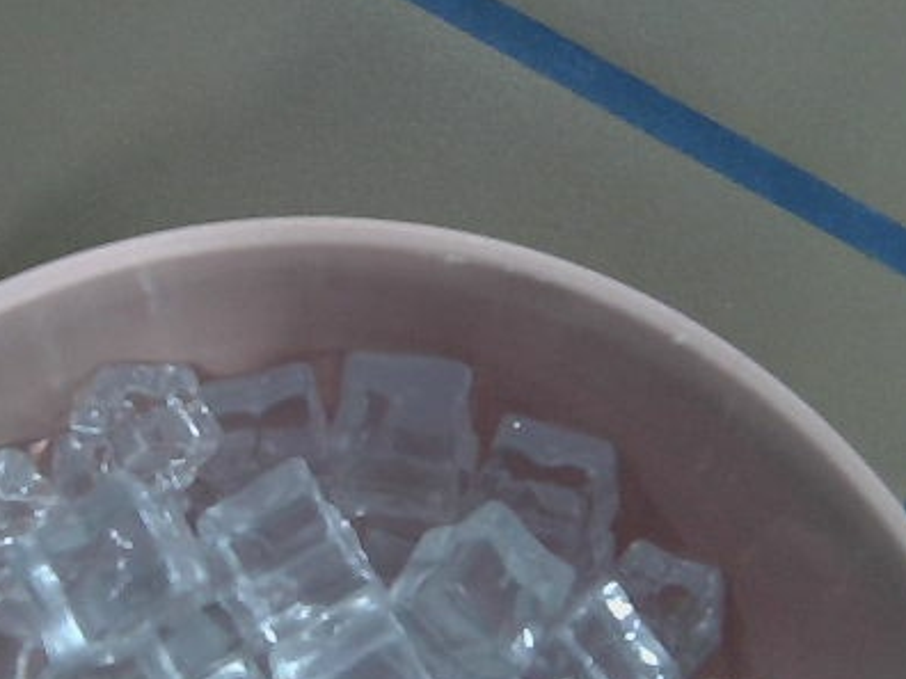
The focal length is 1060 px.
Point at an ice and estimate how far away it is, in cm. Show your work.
Position in the image: (673, 593)
Opposite edges: (643, 541), (718, 647)
Apparent size = √((718 − 643)² + (647 − 541)²) = 130 px
Real size ≈ 2.3 cm
Depth = focal length × real size / apparent size = 1060 × 2.3 / 130 = 18.8 cm
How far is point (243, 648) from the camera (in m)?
0.18
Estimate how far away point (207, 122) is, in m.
0.24
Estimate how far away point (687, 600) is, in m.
0.19
